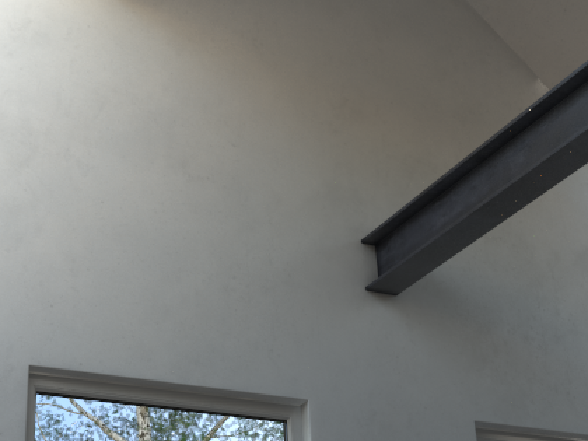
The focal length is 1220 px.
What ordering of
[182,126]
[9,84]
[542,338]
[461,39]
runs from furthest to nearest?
[461,39], [542,338], [182,126], [9,84]

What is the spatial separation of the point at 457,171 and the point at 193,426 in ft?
4.05

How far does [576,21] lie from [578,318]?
1281 millimetres

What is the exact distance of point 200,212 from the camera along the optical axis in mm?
4331

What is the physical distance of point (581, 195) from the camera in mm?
5328

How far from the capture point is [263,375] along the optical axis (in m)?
4.17

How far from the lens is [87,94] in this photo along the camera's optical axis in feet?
14.2

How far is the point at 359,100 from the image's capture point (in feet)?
16.2

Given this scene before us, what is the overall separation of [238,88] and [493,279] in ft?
4.11

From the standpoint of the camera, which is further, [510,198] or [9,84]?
[9,84]

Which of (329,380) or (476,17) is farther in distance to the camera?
(476,17)

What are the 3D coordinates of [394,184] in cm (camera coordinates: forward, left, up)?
(483, -39, 14)

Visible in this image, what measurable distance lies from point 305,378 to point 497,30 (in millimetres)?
2097

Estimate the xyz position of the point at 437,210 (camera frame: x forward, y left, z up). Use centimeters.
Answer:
(430, -50, 3)

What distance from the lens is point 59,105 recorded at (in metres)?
4.24

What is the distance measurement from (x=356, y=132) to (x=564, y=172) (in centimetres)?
123

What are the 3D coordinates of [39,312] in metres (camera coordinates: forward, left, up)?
(3.87, 0.81, -0.29)

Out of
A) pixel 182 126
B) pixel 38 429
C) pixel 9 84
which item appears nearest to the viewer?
pixel 38 429

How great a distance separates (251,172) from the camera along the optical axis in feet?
14.8

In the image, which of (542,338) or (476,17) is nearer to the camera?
(542,338)

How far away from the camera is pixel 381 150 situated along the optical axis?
487 centimetres

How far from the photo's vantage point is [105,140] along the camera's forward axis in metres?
4.27

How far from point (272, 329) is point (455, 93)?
5.05ft
